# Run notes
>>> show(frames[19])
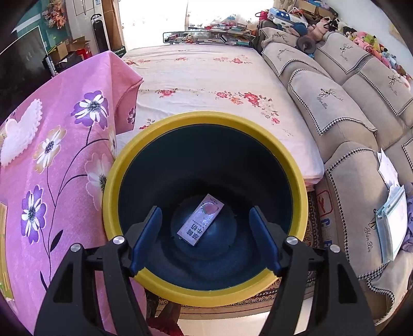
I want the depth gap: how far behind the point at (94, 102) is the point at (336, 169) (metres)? 0.429 meters
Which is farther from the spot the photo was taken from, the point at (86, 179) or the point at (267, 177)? the point at (267, 177)
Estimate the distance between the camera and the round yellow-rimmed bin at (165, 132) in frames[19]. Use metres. 0.208 meters
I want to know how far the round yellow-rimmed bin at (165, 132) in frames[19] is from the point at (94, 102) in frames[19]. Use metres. 0.114 meters
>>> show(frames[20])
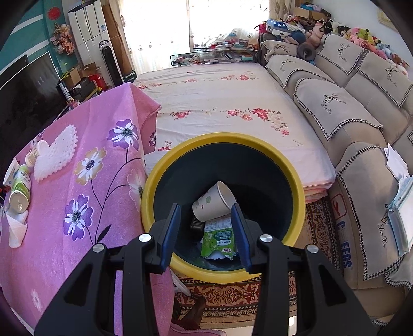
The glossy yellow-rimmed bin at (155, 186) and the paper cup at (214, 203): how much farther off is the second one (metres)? 0.092 meters
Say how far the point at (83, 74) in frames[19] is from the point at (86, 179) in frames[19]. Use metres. 0.230 meters
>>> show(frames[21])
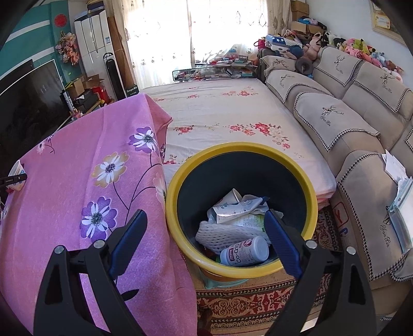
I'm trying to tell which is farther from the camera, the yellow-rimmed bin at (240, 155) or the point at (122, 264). the yellow-rimmed bin at (240, 155)
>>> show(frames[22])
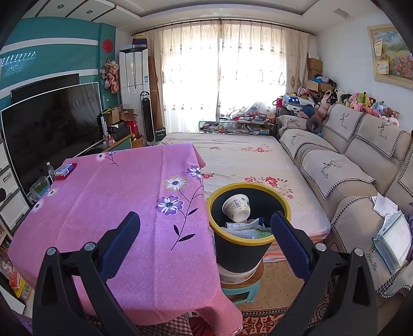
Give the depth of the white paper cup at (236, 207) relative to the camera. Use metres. 0.468 meters
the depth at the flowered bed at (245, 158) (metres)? 1.756 meters
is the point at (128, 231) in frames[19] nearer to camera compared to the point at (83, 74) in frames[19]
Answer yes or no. yes
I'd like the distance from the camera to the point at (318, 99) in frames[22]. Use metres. 1.890 meters
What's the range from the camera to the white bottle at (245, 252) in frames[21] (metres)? 0.228 meters
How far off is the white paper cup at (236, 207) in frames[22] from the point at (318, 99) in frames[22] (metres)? 2.560 meters
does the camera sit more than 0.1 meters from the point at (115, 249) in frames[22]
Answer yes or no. no
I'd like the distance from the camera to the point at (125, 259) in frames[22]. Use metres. 0.224 meters
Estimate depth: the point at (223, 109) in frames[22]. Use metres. 2.822 meters
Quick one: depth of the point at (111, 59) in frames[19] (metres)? 0.228 meters
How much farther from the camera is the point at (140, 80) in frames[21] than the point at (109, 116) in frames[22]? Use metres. 0.478 meters
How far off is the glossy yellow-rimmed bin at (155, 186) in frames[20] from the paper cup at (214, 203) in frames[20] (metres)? 0.140 meters
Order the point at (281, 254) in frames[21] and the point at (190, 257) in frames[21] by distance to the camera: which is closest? the point at (281, 254) in frames[21]
